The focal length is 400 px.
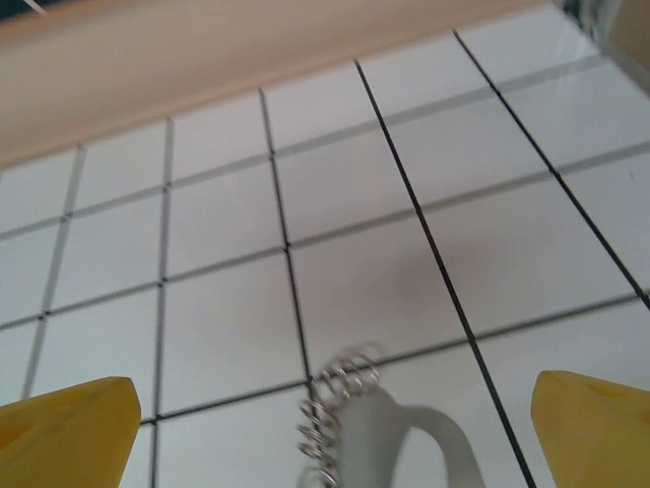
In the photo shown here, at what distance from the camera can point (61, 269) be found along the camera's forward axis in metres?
0.334

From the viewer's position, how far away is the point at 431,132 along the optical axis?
330 mm

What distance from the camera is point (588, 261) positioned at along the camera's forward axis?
0.245 meters

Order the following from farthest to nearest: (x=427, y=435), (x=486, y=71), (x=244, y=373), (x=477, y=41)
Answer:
(x=477, y=41)
(x=486, y=71)
(x=244, y=373)
(x=427, y=435)

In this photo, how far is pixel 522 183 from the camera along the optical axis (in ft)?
0.937

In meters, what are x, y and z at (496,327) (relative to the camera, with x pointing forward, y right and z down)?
(0.236, 0.101, 0.047)

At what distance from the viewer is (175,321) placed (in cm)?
28.4

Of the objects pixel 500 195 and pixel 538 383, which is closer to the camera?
pixel 538 383

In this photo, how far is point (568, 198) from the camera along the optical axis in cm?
27.1

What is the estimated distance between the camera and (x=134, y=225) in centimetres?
34.3

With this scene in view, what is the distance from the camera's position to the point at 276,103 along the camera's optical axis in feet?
1.286

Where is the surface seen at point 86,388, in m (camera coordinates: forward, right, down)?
(0.083, -0.050, 0.029)

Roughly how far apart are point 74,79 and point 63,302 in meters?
0.232

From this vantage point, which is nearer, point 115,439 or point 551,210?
point 115,439

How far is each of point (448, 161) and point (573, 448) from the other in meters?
0.259

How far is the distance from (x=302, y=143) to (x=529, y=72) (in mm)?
206

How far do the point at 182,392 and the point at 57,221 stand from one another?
0.741ft

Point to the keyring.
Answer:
(350, 407)
